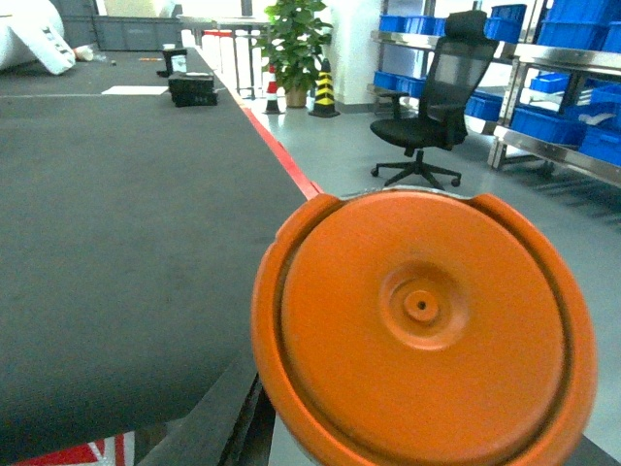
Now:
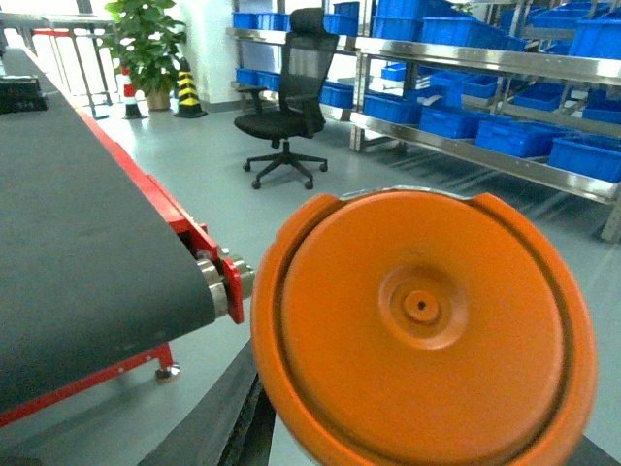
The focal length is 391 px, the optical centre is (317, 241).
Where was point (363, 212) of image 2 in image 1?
moved
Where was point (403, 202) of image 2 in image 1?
moved
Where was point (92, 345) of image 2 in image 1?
hidden
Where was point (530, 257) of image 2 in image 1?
on the gripper
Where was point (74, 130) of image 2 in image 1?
[241, 127]
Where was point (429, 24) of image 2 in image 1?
[617, 30]
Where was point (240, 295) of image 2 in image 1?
hidden
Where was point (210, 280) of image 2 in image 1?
hidden
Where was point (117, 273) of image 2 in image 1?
hidden
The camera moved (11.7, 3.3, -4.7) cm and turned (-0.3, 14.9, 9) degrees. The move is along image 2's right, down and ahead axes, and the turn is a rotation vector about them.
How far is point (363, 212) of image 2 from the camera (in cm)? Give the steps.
In image 1: it moved, so can't triangulate
Depth by eye ≈ 6.8 cm
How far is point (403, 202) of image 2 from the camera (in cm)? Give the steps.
In image 1: it moved, so can't triangulate
Depth by eye ≈ 6.7 cm
